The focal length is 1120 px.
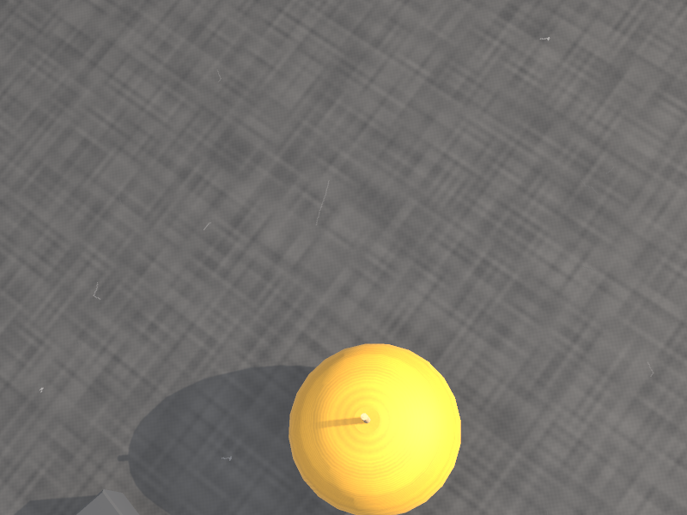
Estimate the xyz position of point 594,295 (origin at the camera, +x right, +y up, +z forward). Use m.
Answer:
(0.107, -0.016, 0.476)

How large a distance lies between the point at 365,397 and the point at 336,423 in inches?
0.57

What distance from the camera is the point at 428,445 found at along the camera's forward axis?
0.41 metres

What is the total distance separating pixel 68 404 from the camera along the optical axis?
1.612ft

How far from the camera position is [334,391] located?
1.374 feet

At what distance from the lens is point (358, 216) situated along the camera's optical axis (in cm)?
49.8

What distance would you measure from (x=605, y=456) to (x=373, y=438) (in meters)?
0.11

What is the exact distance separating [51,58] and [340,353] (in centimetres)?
21.7

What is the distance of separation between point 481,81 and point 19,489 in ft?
0.89

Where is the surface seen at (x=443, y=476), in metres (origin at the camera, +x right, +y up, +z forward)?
(0.038, -0.083, 0.426)

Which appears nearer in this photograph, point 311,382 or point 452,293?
point 311,382

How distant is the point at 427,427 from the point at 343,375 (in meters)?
0.04

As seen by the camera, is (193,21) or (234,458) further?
(193,21)

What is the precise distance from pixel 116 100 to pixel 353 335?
160 millimetres

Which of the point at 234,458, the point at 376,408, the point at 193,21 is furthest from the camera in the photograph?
the point at 193,21

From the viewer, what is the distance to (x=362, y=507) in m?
0.42

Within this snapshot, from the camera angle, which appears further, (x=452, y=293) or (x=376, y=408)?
(x=452, y=293)

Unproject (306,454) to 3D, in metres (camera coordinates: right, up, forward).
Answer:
(-0.014, -0.074, 0.422)

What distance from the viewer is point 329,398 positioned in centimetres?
41.8

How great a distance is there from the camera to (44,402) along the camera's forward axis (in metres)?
0.49

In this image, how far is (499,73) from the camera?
1.665ft

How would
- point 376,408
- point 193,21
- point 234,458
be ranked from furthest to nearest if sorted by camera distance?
1. point 193,21
2. point 234,458
3. point 376,408

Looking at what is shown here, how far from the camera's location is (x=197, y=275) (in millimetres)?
500
